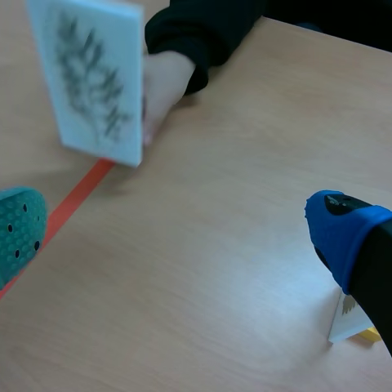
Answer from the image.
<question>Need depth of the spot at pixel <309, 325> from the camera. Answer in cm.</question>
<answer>29.0</answer>
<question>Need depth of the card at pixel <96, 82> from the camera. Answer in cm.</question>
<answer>27.7</answer>
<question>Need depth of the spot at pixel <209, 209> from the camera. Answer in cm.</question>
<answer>35.7</answer>
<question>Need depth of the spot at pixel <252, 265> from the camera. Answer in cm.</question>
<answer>32.1</answer>
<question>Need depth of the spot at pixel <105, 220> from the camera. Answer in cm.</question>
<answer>34.6</answer>
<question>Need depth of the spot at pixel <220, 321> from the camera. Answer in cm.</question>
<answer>29.1</answer>
